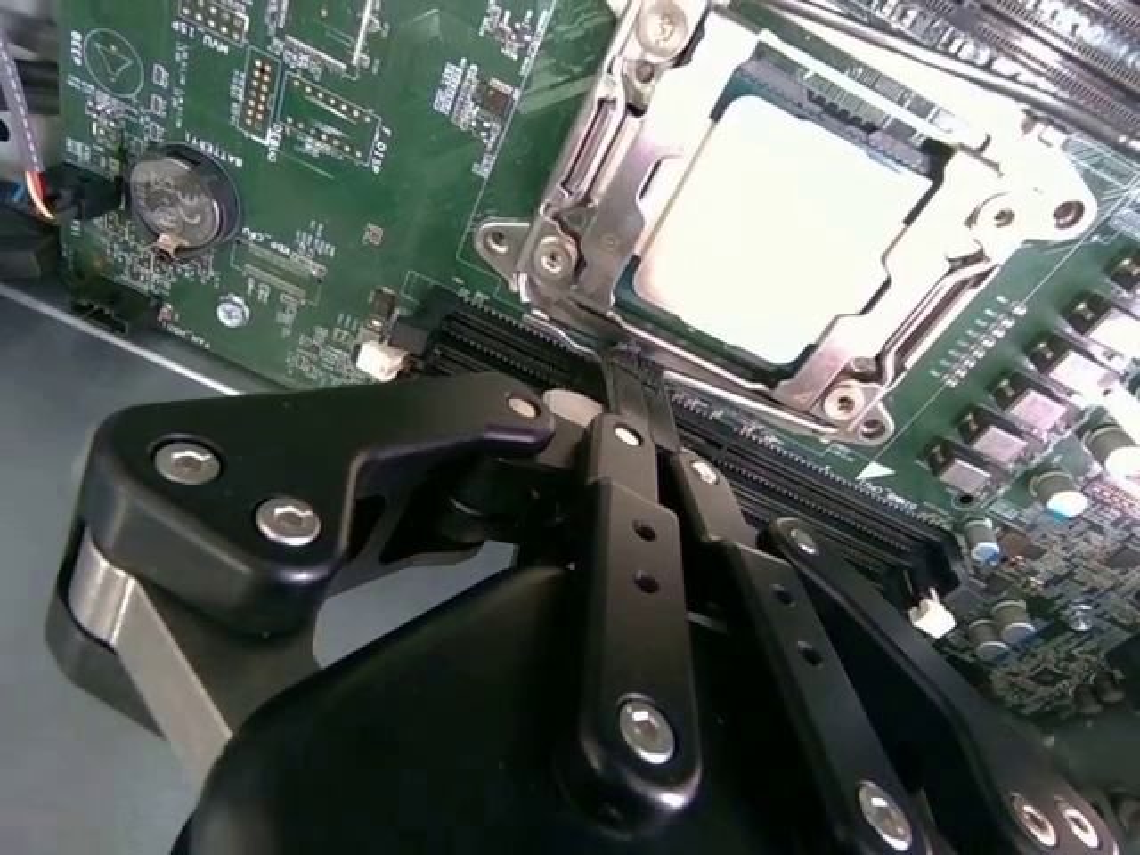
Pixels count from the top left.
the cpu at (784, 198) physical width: 0.044 metres
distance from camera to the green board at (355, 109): 0.139 metres
